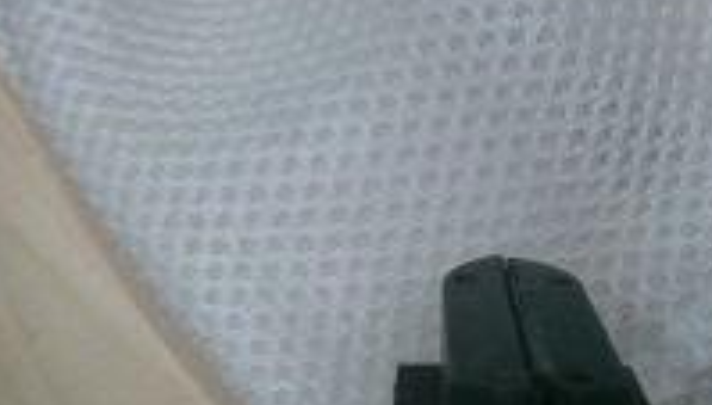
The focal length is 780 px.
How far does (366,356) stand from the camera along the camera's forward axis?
102 mm

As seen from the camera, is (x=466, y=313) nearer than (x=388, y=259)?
Yes

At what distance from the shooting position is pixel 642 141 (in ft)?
0.33

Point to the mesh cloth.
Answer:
[538,44]

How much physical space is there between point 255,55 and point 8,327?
6.8cm

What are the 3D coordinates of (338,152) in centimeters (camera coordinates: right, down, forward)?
(-0.2, -0.6, 10.6)

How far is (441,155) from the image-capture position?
0.340 feet

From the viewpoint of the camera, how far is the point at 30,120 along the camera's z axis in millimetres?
152

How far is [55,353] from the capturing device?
14.4cm

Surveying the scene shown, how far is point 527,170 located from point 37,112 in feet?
0.30

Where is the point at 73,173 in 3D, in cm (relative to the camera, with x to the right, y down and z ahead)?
(-5.0, -0.5, 14.5)

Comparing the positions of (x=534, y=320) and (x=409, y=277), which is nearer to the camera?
(x=534, y=320)

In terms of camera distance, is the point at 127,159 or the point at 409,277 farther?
the point at 127,159

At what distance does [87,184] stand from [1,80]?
0.105 feet

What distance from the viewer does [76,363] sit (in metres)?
0.14

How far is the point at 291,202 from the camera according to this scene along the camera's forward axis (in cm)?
10.6

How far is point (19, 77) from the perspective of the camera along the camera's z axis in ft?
0.50

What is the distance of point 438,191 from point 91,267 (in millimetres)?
74
